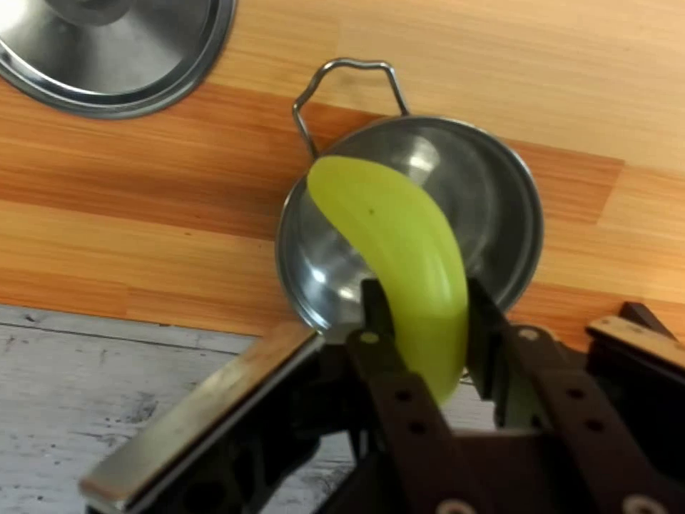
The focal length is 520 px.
(1) Find the depth of the yellow-green banana at (392,220). [cm] Answer in a sentence.
Solution: The camera sees the yellow-green banana at (392,220) at a depth of 15.1 cm.
(2) What's the depth of the small round steel pot at (501,200) in this frame (cm)? Answer in a sentence.
Solution: The small round steel pot at (501,200) appears at a camera distance of 20.8 cm.
(3) please estimate depth for the spot at pixel (494,275)
[cm] Answer in a sentence.
Solution: Seen from the camera, the spot at pixel (494,275) lies at a depth of 21.8 cm.
(4) i need the depth for the spot at pixel (351,298)
[cm] Answer in a sentence.
Solution: The distance from the camera to the spot at pixel (351,298) is 23.1 cm.
(5) Tell me how far into the scene the spot at pixel (320,49) sits, measured from the camera. [cm] Answer in a sentence.
Solution: The camera sees the spot at pixel (320,49) at a depth of 19.1 cm.
(6) What's the depth to the spot at pixel (526,93) (cm)? Answer in a sentence.
Solution: The spot at pixel (526,93) lies at roughly 20.1 cm from the camera.
